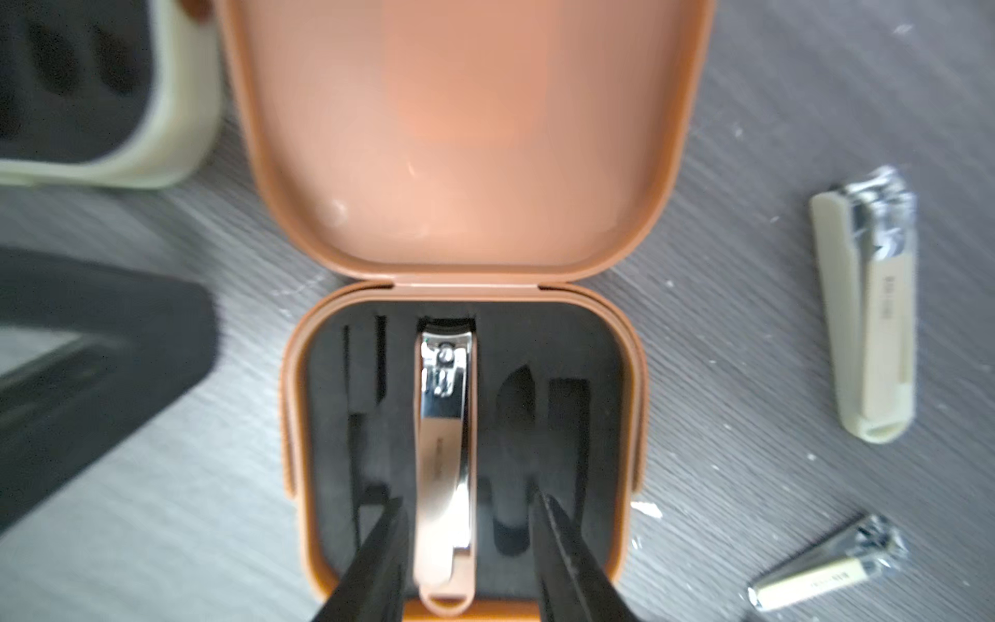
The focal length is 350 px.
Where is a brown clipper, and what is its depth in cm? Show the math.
Pixel: (444, 431)
Edges: (415, 467), (475, 468)
Apparent span = sqrt((475 - 415)**2 + (468 - 467)**2) = 60 px
Physical span ~ 1.8 cm
Distance from the camera = focal length * physical span / apparent span = 350 * 1.8 / 60 = 10.5 cm
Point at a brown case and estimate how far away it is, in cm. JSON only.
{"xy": [296, 431], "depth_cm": 10.0}
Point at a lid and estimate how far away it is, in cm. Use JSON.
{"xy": [457, 162], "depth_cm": 8.7}
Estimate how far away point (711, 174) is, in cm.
11.3
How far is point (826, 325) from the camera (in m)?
0.121
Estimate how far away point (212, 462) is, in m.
0.123
